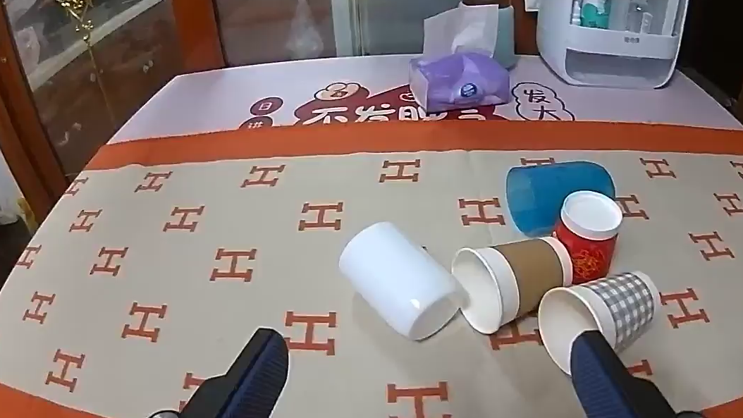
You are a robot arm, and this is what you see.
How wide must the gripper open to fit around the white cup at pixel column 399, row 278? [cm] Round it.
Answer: 6
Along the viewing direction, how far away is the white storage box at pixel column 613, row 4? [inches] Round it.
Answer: 26
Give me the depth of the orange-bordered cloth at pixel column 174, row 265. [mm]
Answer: 400
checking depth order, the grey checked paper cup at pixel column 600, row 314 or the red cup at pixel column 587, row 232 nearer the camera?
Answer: grey checked paper cup
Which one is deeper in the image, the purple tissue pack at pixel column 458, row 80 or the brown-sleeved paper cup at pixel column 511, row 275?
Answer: purple tissue pack
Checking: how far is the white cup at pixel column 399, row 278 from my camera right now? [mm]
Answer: 331
